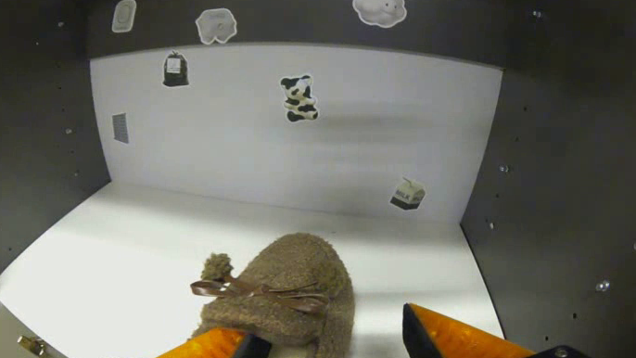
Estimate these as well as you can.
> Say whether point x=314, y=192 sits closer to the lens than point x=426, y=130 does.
no
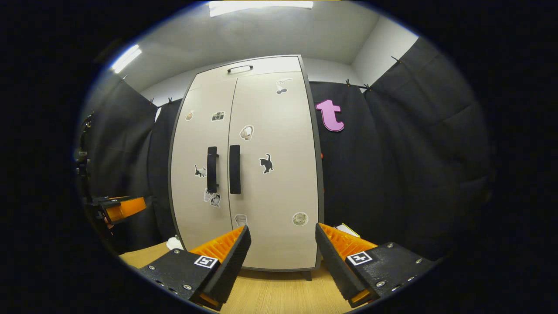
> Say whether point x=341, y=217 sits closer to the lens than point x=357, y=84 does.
yes
